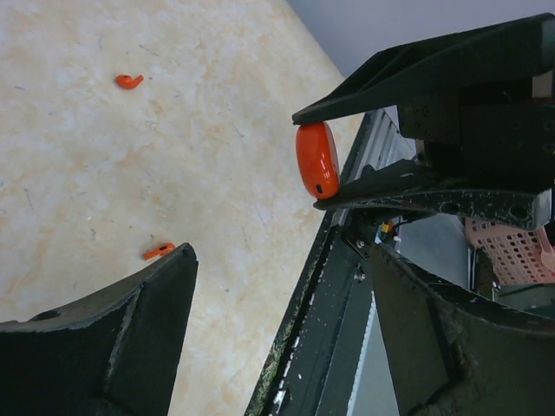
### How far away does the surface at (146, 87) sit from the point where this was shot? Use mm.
Around 385 millimetres

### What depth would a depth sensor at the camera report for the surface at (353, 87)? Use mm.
Around 207 millimetres

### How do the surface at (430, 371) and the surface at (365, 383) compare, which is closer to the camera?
The surface at (430, 371)

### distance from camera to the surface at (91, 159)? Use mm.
Around 321 millimetres

